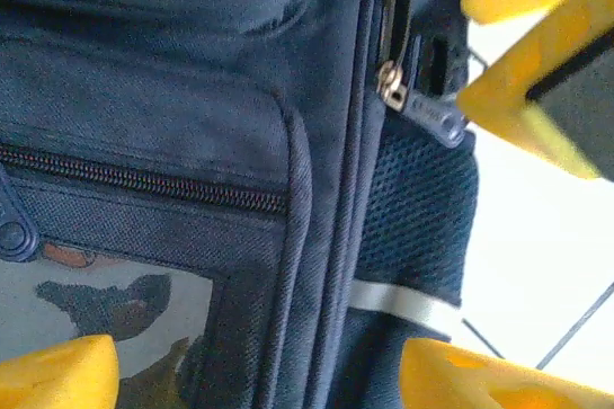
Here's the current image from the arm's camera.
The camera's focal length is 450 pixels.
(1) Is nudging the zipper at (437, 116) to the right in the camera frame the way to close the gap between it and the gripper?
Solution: No
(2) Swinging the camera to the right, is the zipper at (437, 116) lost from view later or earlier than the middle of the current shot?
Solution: Later
